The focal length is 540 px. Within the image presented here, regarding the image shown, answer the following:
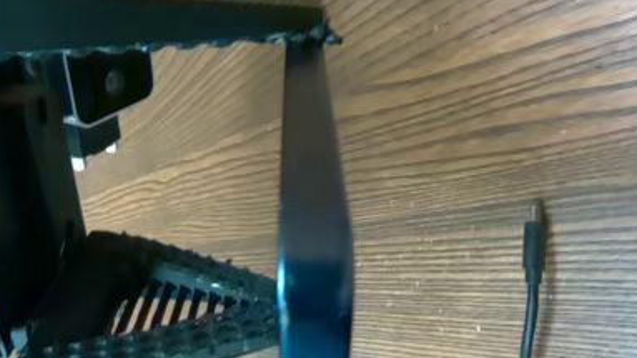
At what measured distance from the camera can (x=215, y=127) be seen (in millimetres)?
399

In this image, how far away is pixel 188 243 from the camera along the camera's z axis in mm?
455

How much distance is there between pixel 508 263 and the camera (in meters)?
0.25

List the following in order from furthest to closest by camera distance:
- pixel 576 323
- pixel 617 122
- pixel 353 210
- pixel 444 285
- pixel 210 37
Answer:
pixel 353 210 > pixel 444 285 > pixel 576 323 > pixel 617 122 > pixel 210 37

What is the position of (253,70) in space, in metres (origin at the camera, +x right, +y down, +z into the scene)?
(-0.043, -0.071, 0.359)

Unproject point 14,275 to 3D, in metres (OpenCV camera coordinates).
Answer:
(-0.081, 0.026, 0.139)

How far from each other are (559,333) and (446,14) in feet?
0.50

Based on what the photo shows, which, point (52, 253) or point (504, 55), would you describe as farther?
point (504, 55)

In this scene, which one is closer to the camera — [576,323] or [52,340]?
[52,340]

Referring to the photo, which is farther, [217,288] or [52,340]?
[217,288]

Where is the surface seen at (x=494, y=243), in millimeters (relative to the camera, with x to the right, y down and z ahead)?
(83, 31, 257)

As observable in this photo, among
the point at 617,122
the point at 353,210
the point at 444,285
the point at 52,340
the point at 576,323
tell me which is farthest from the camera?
the point at 353,210

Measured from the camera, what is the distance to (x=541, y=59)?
9.06 inches

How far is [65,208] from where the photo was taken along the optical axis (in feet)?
0.52

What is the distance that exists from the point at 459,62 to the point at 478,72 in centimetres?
1.1

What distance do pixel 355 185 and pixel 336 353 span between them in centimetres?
25.7

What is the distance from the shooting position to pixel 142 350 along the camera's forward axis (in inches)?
5.12

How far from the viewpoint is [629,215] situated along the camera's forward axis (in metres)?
0.21

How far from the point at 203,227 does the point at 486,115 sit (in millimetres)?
258

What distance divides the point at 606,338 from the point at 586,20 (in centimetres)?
13.0

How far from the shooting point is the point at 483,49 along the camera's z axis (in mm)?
247

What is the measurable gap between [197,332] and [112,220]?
46.4 cm

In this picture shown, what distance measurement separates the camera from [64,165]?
0.516 ft
